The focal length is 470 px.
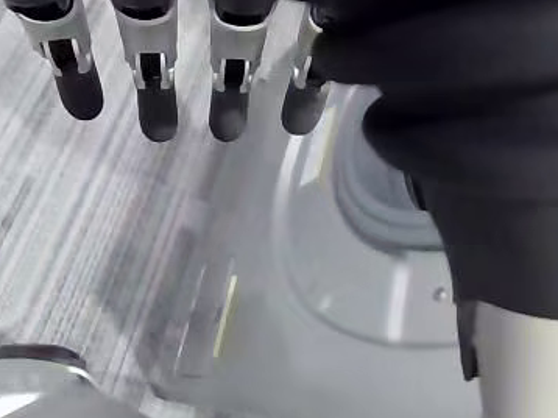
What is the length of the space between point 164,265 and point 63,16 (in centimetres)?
50.6

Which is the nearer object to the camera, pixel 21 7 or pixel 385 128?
pixel 385 128

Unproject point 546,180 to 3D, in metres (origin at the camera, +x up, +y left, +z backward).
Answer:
(0.003, -0.030, -0.055)

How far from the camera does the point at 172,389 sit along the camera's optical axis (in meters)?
0.572

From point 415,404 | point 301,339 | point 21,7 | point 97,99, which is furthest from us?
point 301,339

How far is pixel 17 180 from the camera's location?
552 mm

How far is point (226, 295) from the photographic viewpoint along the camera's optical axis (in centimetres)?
62.0

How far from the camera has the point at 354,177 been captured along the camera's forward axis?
466 millimetres

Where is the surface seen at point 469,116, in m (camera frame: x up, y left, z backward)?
(0.011, -0.022, -0.057)

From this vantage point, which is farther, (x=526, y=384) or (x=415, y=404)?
(x=415, y=404)

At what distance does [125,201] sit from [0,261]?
0.518 ft

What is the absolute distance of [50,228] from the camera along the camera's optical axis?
556mm

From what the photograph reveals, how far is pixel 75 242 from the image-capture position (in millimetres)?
566

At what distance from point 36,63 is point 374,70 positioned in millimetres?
651

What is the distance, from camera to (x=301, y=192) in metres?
0.547

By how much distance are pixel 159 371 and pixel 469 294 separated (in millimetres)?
553

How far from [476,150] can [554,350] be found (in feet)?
0.119

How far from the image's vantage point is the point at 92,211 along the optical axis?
584 millimetres

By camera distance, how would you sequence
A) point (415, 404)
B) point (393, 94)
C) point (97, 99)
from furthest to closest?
point (415, 404) → point (97, 99) → point (393, 94)

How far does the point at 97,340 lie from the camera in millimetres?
549

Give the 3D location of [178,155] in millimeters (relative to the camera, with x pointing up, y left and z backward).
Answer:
(76, 143, -655)

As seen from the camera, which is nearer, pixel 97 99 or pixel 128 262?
pixel 97 99

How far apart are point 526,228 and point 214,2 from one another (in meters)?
0.097
